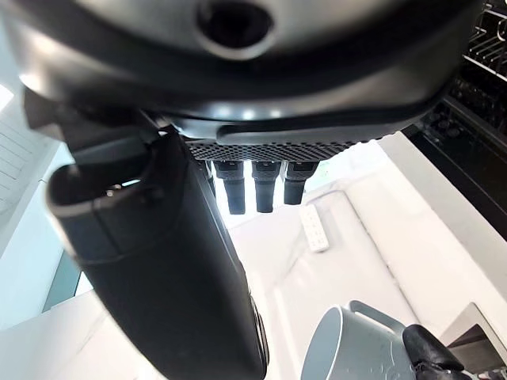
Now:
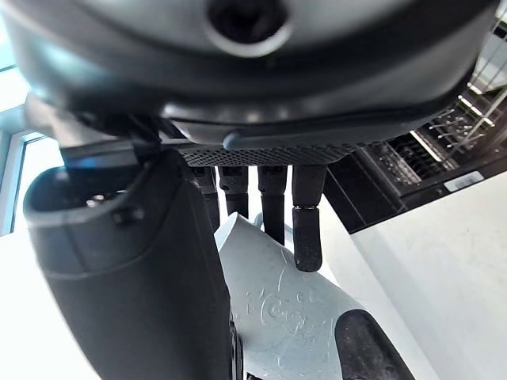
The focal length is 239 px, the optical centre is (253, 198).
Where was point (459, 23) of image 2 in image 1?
on the gripper
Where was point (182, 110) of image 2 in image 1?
moved
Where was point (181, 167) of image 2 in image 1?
on the gripper
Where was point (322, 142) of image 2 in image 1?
on the gripper
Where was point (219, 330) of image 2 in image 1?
on the gripper
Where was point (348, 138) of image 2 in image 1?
on the gripper
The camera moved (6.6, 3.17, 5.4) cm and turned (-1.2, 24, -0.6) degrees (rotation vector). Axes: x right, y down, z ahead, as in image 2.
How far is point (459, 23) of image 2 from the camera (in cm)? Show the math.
In image 1: it moves with the camera, so can't triangulate
Estimated depth: about 4.1 cm
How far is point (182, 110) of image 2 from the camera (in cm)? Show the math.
In image 1: it moved, so can't triangulate
Estimated depth: about 5.0 cm
